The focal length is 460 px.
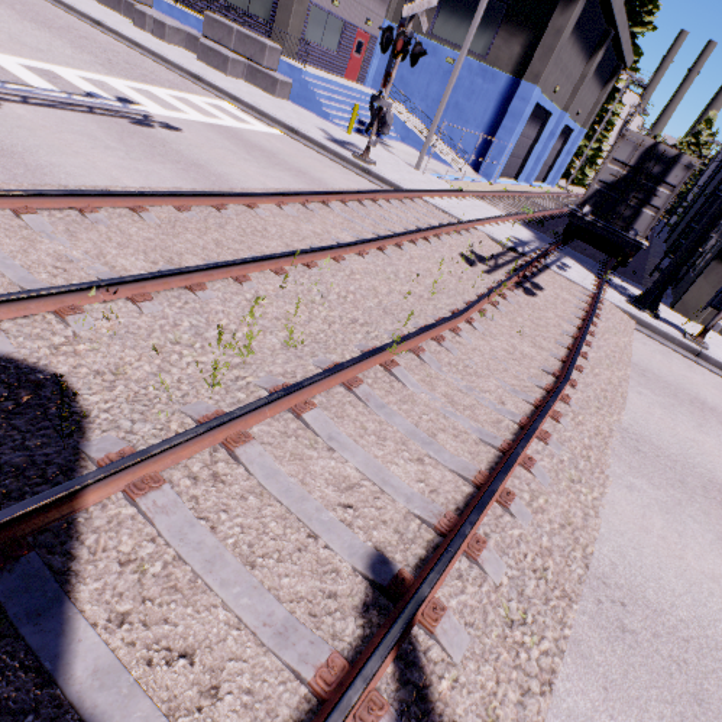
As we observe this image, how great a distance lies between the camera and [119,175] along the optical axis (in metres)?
8.51

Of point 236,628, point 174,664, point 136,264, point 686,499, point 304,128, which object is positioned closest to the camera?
point 174,664

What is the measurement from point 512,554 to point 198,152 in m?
11.2

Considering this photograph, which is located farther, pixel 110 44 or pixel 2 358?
pixel 110 44

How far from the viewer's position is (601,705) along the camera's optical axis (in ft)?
10.9

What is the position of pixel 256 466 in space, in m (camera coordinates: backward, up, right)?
(-3.84, -0.90, -0.87)

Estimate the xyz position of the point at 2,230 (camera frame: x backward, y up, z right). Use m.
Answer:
(-5.41, 1.43, -4.01)

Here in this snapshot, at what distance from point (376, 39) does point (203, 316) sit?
30.2 m

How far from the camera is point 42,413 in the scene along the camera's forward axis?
145 inches

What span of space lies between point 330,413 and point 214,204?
5290mm

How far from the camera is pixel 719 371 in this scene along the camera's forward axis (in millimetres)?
12519

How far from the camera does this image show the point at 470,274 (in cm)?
1127

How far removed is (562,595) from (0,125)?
1103cm

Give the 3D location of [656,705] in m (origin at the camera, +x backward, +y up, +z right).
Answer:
(-3.49, -2.79, 2.39)

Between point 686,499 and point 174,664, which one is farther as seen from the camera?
point 686,499

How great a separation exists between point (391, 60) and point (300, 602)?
1658 centimetres

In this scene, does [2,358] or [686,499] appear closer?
[2,358]

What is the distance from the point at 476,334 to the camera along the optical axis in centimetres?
821

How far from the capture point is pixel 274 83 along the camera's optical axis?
21.8m

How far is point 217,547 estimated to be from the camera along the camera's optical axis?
313cm

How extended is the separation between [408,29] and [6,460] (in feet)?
54.2

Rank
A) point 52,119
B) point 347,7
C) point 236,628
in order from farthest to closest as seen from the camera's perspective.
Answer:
point 347,7 > point 52,119 > point 236,628

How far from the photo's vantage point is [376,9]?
91.2 ft
